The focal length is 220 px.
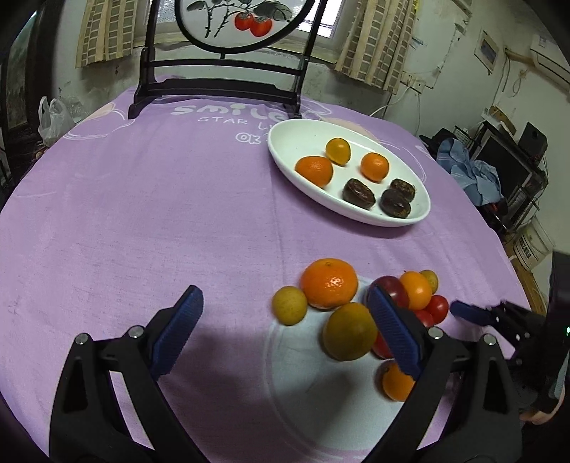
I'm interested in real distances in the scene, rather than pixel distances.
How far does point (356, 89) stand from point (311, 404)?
123.1cm

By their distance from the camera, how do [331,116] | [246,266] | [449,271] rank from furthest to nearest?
[331,116] > [449,271] > [246,266]

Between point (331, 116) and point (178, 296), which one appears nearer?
point (178, 296)

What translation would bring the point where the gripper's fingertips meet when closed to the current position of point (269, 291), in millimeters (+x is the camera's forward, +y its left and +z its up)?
(32, 11, -15)

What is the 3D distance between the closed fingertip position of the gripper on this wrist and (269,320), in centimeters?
3.8

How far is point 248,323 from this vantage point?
14.1 cm

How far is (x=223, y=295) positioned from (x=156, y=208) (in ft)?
0.358

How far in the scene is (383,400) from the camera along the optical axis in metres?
0.113

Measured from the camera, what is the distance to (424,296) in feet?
0.524

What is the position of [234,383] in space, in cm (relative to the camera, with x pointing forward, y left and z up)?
(10.9, 3.2, -9.9)

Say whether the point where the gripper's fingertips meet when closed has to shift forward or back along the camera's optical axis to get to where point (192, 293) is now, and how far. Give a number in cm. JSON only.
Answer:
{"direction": "back", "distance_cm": 2.9}

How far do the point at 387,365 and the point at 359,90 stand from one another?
3.943 ft

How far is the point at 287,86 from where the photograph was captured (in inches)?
36.38

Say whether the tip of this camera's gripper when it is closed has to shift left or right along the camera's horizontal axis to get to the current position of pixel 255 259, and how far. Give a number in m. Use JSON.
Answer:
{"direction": "left", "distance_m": 0.024}

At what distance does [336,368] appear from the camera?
0.130 meters

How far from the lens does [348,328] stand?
4.82 inches

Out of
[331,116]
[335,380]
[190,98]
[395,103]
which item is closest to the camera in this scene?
[335,380]

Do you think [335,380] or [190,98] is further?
[190,98]

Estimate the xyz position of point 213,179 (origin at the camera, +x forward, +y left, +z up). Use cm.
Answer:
(23.1, 7.9, 5.2)

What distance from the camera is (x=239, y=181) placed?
9.36 inches

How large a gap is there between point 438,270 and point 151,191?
34.6 centimetres

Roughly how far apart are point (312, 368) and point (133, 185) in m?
0.242

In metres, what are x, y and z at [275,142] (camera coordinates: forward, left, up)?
(0.276, 0.012, 0.111)

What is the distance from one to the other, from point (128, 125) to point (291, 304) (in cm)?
38.2

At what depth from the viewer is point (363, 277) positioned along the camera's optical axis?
0.625 feet

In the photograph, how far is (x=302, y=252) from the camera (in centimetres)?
19.4

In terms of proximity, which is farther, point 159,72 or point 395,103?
point 395,103
